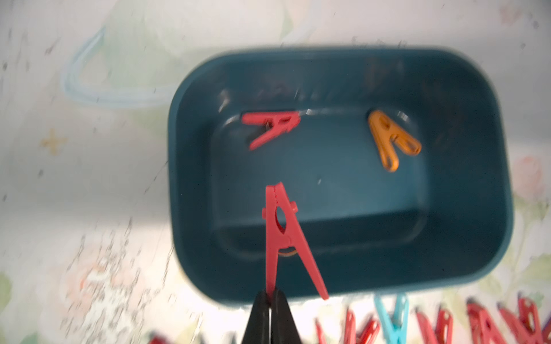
(1) Would the spot at <303, 171> be more than 80 mm from the camera in this shot?
Solution: Yep.
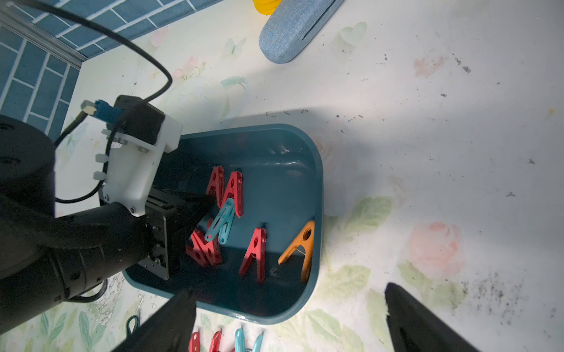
(2) Would the spot at <359, 220> be more than 100 mm from the camera in this shot?
Solution: Yep.
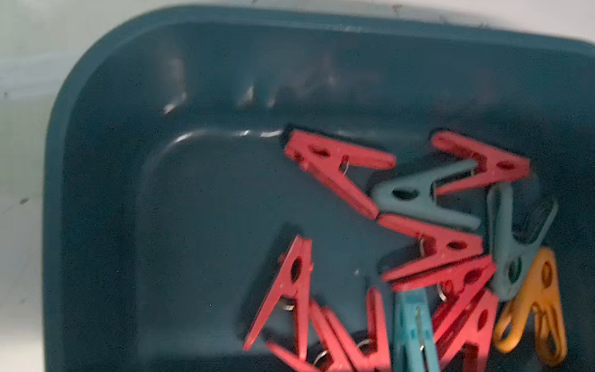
(3) Would the spot at <513, 303> be more than 140 mm from the camera in this shot?
Solution: Yep.
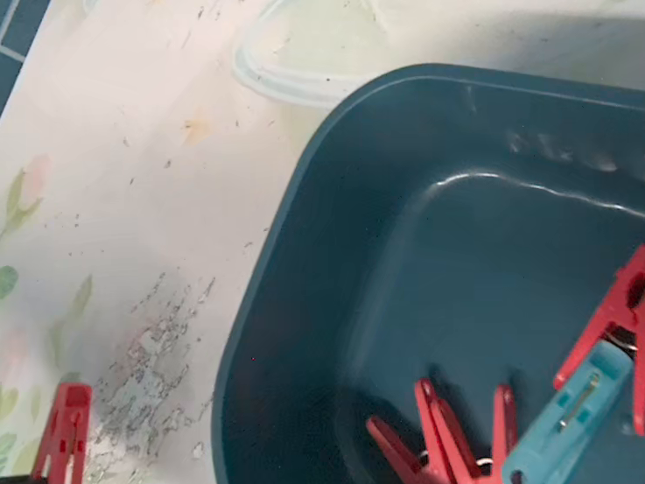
(4) Would the spot at <101, 187> be more than 200 mm from the camera in this shot?
Solution: Yep.
